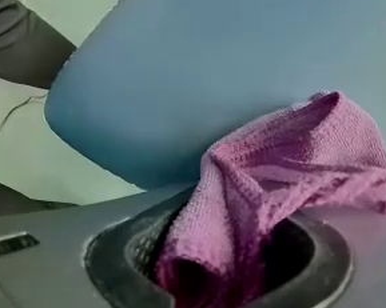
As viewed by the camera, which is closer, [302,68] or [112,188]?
[302,68]

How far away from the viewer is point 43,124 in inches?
26.37

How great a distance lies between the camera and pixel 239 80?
5.43 inches

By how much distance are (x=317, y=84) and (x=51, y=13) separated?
4.430ft

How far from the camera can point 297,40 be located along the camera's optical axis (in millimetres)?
135

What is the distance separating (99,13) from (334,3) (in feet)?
3.28

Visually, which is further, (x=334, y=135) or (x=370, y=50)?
(x=370, y=50)

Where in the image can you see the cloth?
(282, 177)

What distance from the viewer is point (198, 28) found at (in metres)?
0.15

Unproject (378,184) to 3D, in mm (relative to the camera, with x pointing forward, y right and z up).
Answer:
(82, 92, -23)

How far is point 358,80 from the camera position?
120mm

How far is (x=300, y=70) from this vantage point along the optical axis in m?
0.13

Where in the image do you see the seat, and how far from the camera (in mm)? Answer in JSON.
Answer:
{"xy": [254, 37], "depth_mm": 143}

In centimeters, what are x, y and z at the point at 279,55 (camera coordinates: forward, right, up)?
(13.6, 6.9, 7.6)

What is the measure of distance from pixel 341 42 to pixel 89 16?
41.53 inches

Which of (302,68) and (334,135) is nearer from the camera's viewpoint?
(334,135)

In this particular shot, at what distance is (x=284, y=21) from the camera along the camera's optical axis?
0.14 m

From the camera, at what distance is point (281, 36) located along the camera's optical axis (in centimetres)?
13.9

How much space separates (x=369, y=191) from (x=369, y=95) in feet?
0.28
